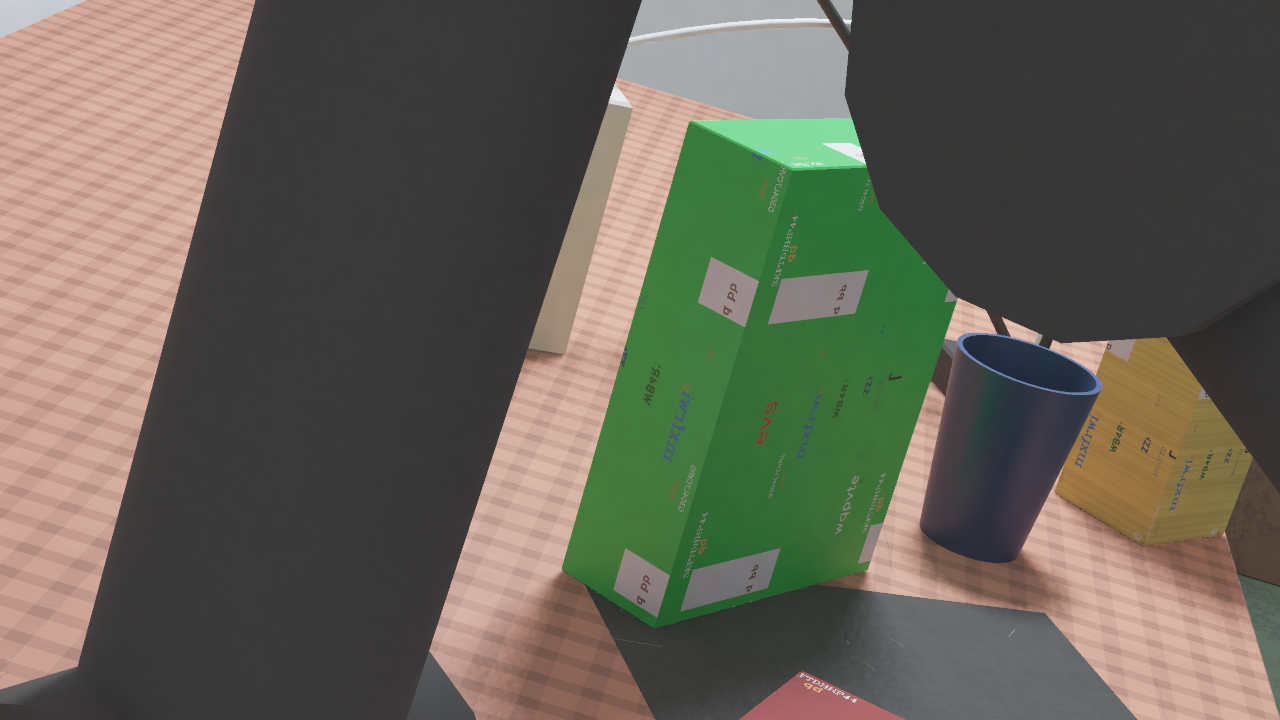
Q: the depth at the cup seen at [1002, 443]? Spell it out.
A: one hundred eighteen centimetres
Q: the depth at the box seen at [759, 378]? Spell it out.
A: one hundred one centimetres
Q: the depth at the point at [715, 552]? Spell it out.
A: one hundred four centimetres
Q: the depth at the point at [665, 550]? Spell it out.
A: one hundred two centimetres
Q: the depth at the point at [1064, 129]? Spell it out.
A: thirty-six centimetres
Q: the depth at the point at [187, 689]? Spell it out.
A: forty-four centimetres
Q: what is distance between the box seen at [759, 378] and the cup seen at [1002, 443]
Spell it out.
A: twenty-two centimetres
Q: Which object has the greater depth, the point at [932, 419] or the point at [401, 123]?
A: the point at [932, 419]
